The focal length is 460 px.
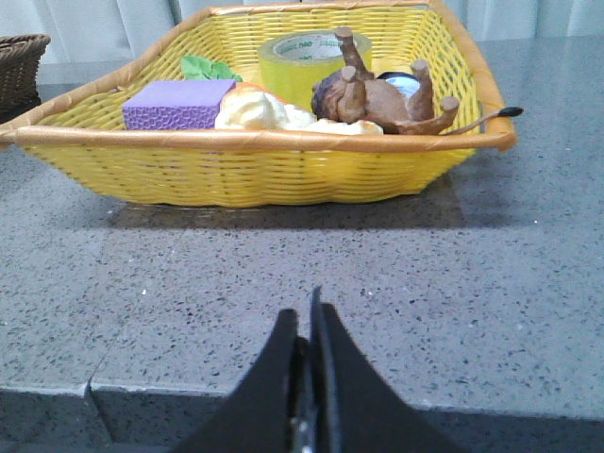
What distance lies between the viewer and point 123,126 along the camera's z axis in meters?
0.37

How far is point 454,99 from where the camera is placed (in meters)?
0.25

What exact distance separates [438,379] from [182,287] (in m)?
0.13

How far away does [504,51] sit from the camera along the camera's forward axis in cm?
62.3

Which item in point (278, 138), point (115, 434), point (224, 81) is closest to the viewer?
point (115, 434)

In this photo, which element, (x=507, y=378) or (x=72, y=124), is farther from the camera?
(x=72, y=124)

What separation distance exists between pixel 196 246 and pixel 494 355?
170 millimetres

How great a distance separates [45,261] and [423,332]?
0.711 feet

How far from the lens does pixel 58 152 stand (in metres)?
0.25

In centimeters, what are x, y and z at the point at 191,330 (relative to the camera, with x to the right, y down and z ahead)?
(-5.0, 5.4, 21.8)

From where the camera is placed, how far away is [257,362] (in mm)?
87

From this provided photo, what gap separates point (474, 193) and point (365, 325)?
0.14 metres

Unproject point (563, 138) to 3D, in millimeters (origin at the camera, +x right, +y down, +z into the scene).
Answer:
(211, -61, 373)

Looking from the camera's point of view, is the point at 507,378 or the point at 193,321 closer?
the point at 507,378

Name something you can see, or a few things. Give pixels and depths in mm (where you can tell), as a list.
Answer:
- basket [264,165]: 255 mm
- tape [312,58]
- brown toy animal [377,94]: 281 mm

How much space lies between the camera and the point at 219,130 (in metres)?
0.24

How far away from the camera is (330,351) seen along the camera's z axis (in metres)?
0.09

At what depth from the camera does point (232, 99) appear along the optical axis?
262 millimetres
